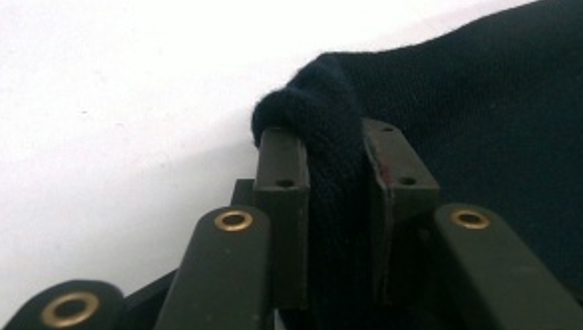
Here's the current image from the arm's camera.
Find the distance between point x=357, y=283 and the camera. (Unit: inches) 3.6 inches
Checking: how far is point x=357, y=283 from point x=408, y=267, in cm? 1.4 centimeters
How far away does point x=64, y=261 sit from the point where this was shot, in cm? 10.6 centimeters
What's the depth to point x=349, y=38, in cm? 16.8 centimeters
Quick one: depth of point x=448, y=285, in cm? 6.6 centimeters
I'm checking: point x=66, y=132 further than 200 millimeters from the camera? no
